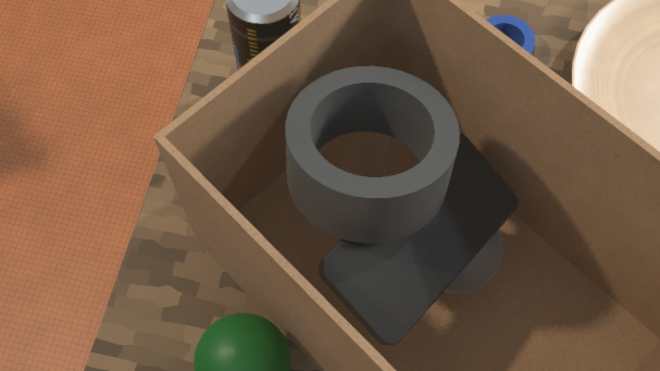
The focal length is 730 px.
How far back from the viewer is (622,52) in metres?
0.642

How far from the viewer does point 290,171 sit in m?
0.449

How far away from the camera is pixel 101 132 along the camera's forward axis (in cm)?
131.7

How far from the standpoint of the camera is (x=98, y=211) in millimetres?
1251

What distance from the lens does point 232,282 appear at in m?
0.557

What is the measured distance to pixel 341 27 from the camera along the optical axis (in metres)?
0.490

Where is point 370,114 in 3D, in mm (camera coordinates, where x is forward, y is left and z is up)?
(492, -27, 48)

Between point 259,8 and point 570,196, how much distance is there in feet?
0.819

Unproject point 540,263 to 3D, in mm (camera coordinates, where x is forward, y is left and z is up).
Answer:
(565, -161, -60)

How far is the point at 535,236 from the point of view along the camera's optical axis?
1.884ft

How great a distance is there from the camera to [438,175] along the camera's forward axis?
42.4 cm

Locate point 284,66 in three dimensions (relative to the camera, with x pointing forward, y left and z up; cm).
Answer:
(46.7, 2.9, 7.6)

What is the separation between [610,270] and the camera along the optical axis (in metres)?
0.530
